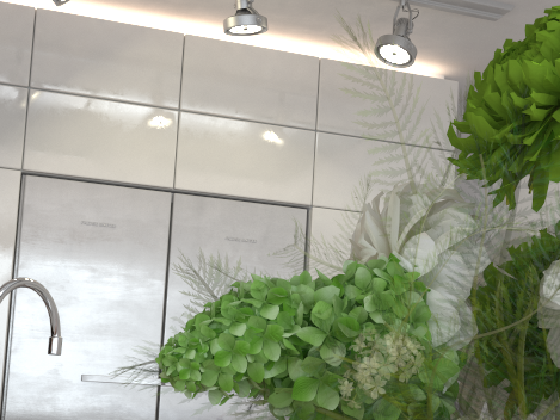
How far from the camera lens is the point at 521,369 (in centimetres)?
29

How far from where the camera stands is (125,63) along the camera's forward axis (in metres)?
4.10

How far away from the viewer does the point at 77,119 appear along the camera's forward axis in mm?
4010

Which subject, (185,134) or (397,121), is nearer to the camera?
(397,121)

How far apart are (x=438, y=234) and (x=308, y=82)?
13.2 feet

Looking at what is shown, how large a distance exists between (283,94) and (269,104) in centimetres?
8

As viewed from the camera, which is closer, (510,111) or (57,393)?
(510,111)

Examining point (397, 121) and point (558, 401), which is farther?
point (397, 121)

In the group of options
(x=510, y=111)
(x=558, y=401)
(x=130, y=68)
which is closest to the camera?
(x=558, y=401)

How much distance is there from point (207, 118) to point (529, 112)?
3.90m

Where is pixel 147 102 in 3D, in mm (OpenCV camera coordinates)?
(-505, -410, 4105)

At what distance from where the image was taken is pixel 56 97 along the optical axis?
3996 millimetres

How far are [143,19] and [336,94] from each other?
0.82 meters

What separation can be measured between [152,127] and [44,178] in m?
0.45

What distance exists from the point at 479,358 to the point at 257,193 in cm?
390

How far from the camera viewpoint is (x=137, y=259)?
4.01 metres

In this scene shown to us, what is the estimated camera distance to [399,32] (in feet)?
12.2

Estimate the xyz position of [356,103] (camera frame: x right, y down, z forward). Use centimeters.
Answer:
(32, -44, 439)

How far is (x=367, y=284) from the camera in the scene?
31cm

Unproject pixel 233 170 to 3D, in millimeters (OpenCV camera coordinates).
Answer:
(-181, -154, 4173)

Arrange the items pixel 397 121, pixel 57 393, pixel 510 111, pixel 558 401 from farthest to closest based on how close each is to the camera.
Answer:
pixel 57 393, pixel 397 121, pixel 510 111, pixel 558 401

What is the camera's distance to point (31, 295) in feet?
12.7

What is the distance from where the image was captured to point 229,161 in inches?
164
